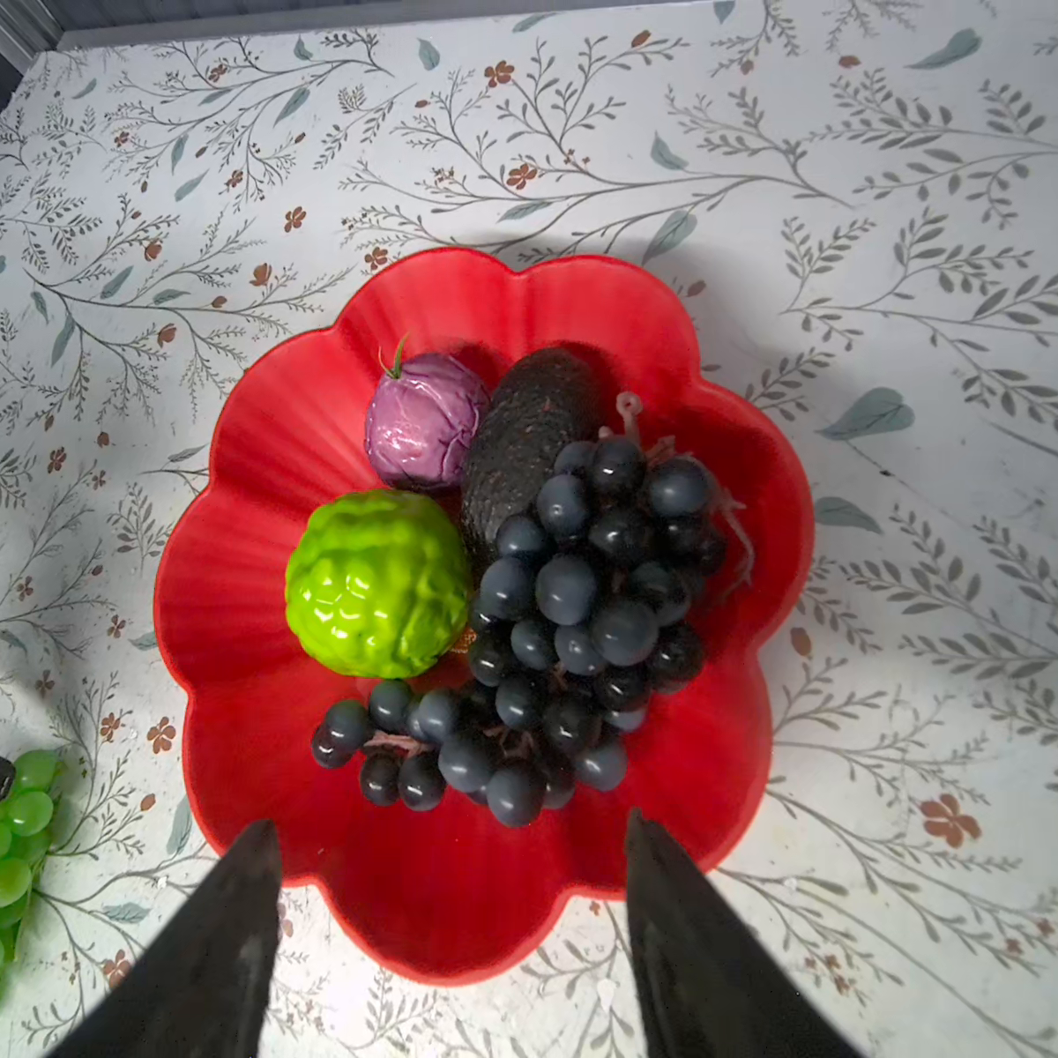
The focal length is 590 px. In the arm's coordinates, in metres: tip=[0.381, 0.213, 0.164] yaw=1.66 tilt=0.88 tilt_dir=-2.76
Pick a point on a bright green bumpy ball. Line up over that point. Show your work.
Bright green bumpy ball: at (377, 567)
Going straight down, the gripper lands at: (566, 803)
Offset right in the image ≈ -0.055 m
Offset up in the image ≈ 0.071 m
Image right, in the arm's axes = (cos(yaw), sin(yaw)) = (cos(1.66), sin(1.66)) = (-0.089, 0.996)
Image up, in the arm's axes = (-sin(yaw), cos(yaw)) = (-0.996, -0.089)
Move = offset right * image right + offset up * image up = -0.055 * (-0.089, 0.996) + 0.071 * (-0.996, -0.089) = (-0.066, -0.061) m
New position = tip + move = (0.381, 0.213) + (-0.066, -0.061) = (0.315, 0.152) m
Distance to move = sqrt((-0.066)^2 + (-0.061)^2) = 0.090 m
Lined up already (within 0.02 m)? 0.090 >= 0.02, so no
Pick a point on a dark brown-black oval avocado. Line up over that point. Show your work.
Dark brown-black oval avocado: at (548, 402)
Going straight down, the gripper lands at: (566, 803)
Offset right in the image ≈ 0.006 m, after correcting for the viewing angle (in raw pixels, the point is left of the landing spot)
Offset up in the image ≈ 0.128 m
Image right, in the arm's axes = (cos(yaw), sin(yaw)) = (cos(1.66), sin(1.66)) = (-0.089, 0.996)
Image up, in the arm's axes = (-sin(yaw), cos(yaw)) = (-0.996, -0.089)
Move = offset right * image right + offset up * image up = 0.006 * (-0.089, 0.996) + 0.128 * (-0.996, -0.089) = (-0.128, -0.005) m
New position = tip + move = (0.381, 0.213) + (-0.128, -0.005) = (0.253, 0.208) m
Distance to move = sqrt((-0.128)^2 + (-0.005)^2) = 0.128 m
Lined up already (within 0.02 m)? 0.128 >= 0.02, so no
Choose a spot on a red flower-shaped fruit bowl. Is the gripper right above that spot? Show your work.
Red flower-shaped fruit bowl: at (448, 890)
Going straight down, the gripper lands at: (566, 803)
Offset right in the image ≈ -0.044 m
Offset up in the image ≈ -0.027 m
Image right, in the arm's axes = (cos(yaw), sin(yaw)) = (cos(1.66), sin(1.66)) = (-0.089, 0.996)
Image up, in the arm's axes = (-sin(yaw), cos(yaw)) = (-0.996, -0.089)
Move = offset right * image right + offset up * image up = -0.044 * (-0.089, 0.996) + (-0.027) * (-0.996, -0.089) = (0.031, -0.041) m
New position = tip + move = (0.381, 0.213) + (0.031, -0.041) = (0.412, 0.172) m
Distance to move = sqrt(0.031^2 + (-0.041)^2) = 0.051 m
Lined up (within 0.02 m)? 0.051 >= 0.02, so no
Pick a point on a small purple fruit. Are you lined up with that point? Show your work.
Small purple fruit: at (430, 394)
Going straight down, the gripper lands at: (566, 803)
Offset right in the image ≈ -0.041 m
Offset up in the image ≈ 0.140 m
Image right, in the arm's axes = (cos(yaw), sin(yaw)) = (cos(1.66), sin(1.66)) = (-0.089, 0.996)
Image up, in the arm's axes = (-sin(yaw), cos(yaw)) = (-0.996, -0.089)
Move = offset right * image right + offset up * image up = -0.041 * (-0.089, 0.996) + 0.140 * (-0.996, -0.089) = (-0.136, -0.053) m
New position = tip + move = (0.381, 0.213) + (-0.136, -0.053) = (0.245, 0.160) m
Distance to move = sqrt((-0.136)^2 + (-0.053)^2) = 0.146 m
Lined up (within 0.02 m)? 0.146 >= 0.02, so no
